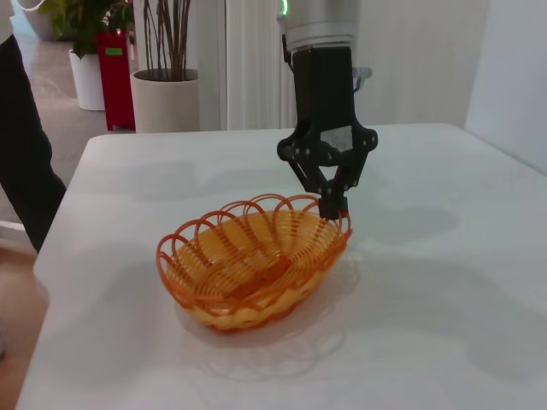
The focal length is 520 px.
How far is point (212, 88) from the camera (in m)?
2.051
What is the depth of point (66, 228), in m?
0.517
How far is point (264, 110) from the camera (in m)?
1.891
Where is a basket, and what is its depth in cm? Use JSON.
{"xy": [244, 269], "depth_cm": 43.4}
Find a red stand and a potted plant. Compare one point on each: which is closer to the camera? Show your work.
Red stand: pixel (113, 43), depth: about 295.7 cm
Potted plant: pixel (164, 89), depth: about 231.3 cm
Depths: 231.3 < 295.7
Answer: potted plant
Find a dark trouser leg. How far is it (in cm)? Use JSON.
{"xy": [35, 191], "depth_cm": 135.2}
